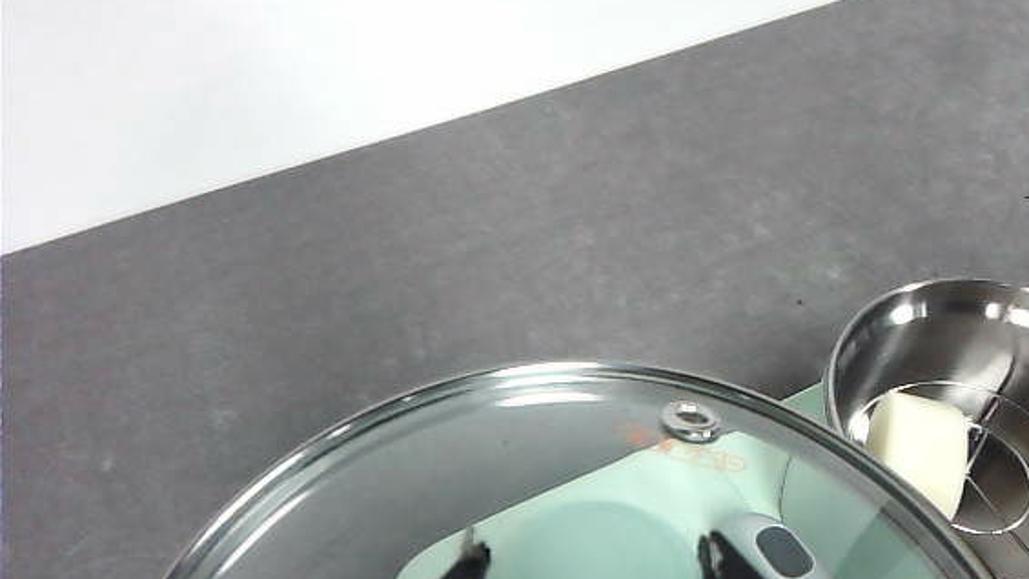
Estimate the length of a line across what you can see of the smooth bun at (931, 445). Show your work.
Real size: about 4.8 cm
Opposite edges: (876, 400), (966, 474)
Size in pixels = sqrt((966 - 876)^2 + (474 - 400)^2) = 117 px
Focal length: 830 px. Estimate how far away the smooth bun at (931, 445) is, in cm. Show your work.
Distance from the camera = focal length * real size / size in pixels = 830 * 4.8 / 117 = 34.1 cm
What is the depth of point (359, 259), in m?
0.573
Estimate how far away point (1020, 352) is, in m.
0.397
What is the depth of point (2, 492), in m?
0.457
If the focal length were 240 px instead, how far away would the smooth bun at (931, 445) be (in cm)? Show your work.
Distance from the camera = focal length * real size / size in pixels = 240 * 4.8 / 117 = 9.8 cm
